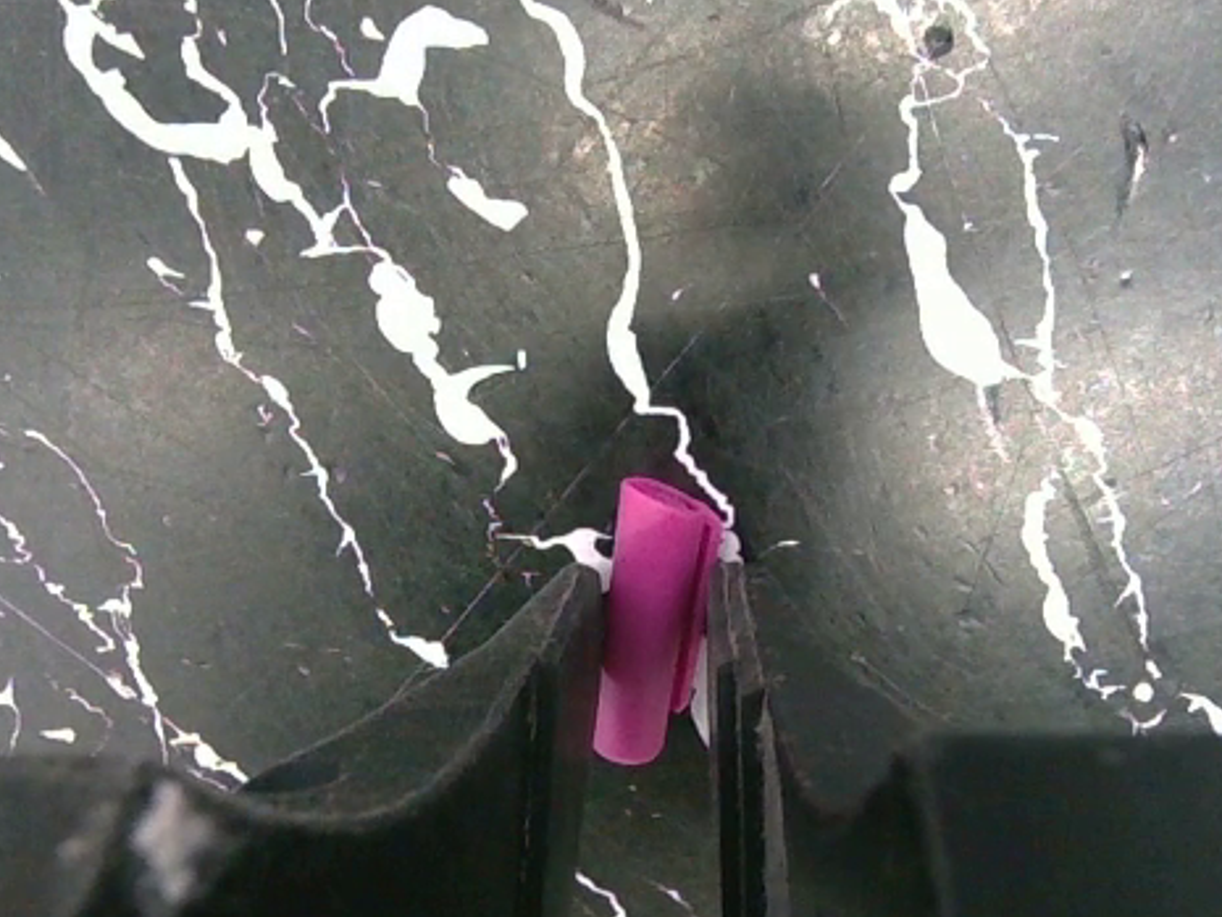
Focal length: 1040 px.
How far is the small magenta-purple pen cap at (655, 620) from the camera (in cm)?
15.8
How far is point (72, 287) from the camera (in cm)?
14.6
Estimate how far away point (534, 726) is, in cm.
8.8
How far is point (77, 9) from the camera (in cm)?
13.5
